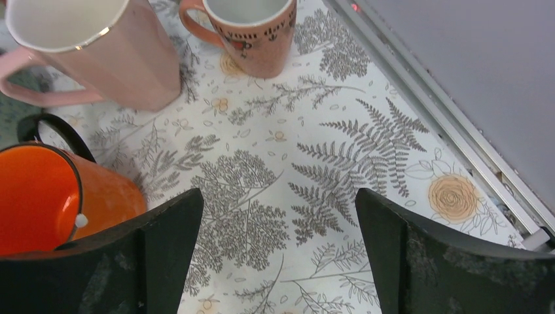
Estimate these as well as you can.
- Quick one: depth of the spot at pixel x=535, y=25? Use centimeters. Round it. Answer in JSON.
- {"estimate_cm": 20}
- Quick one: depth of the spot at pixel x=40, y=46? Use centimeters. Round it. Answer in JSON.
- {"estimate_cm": 17}
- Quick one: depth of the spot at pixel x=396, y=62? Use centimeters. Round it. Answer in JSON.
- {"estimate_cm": 30}
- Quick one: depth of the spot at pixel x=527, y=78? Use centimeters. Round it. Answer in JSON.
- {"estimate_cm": 23}
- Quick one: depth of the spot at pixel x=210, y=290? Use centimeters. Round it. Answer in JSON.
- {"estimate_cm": 23}
